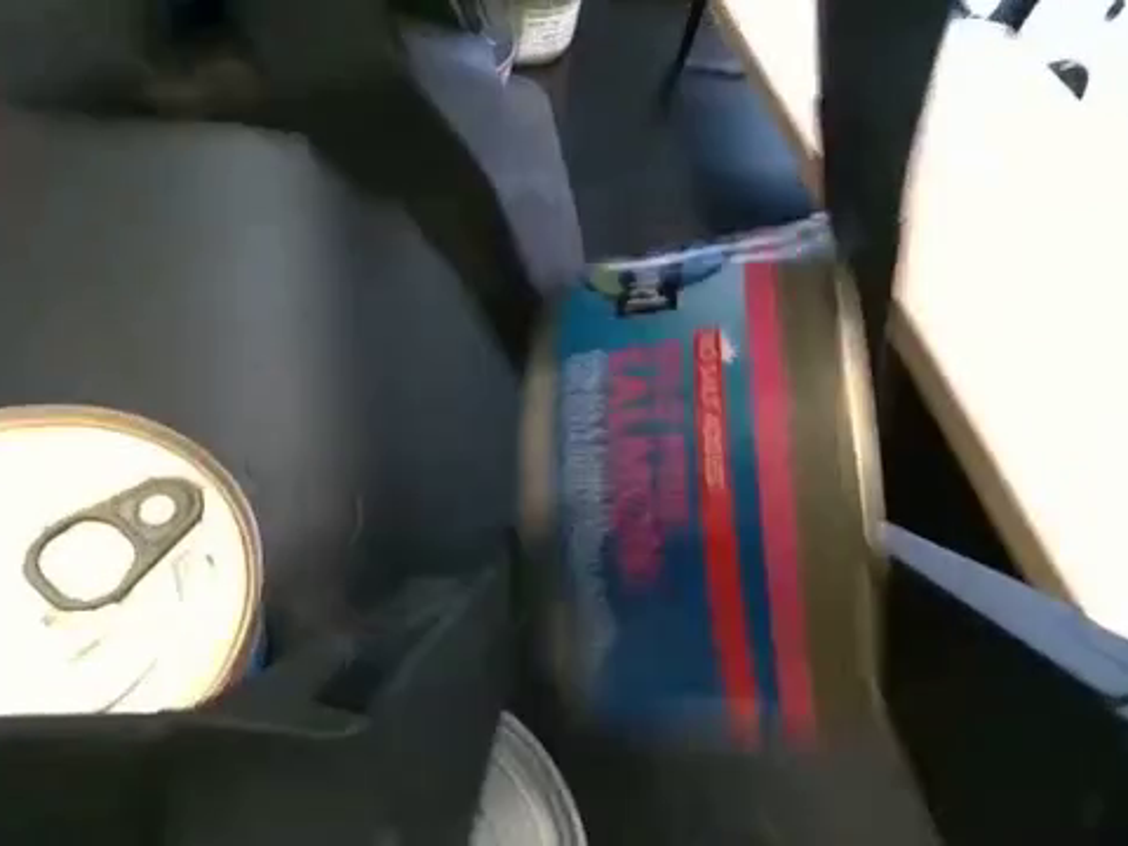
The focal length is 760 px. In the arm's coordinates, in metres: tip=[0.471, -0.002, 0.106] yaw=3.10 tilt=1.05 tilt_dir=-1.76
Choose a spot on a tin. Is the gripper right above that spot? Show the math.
Tin: pixel (62, 567)
Spot straight below the gripper: (695, 556)
Offset right in the picture ≈ -0.110 m
Offset up in the picture ≈ 0.019 m
Picture right, in the arm's axes = (cos(yaw), sin(yaw)) = (cos(3.10), sin(3.10)) = (-0.999, 0.042)
Picture up, in the arm's axes = (-sin(yaw), cos(yaw)) = (-0.042, -0.999)
Move = offset right × picture right + offset up × picture up = -0.110 × (-0.999, 0.042) + 0.019 × (-0.042, -0.999) = (0.109, -0.024) m
Goal = tip + move = (0.471, -0.002) + (0.109, -0.024) = (0.580, -0.026) m
Length of the move = √(0.109² + (-0.024)²) = 0.112 m
Lined up (within 0.02 m)? 0.112 ≥ 0.02, so no
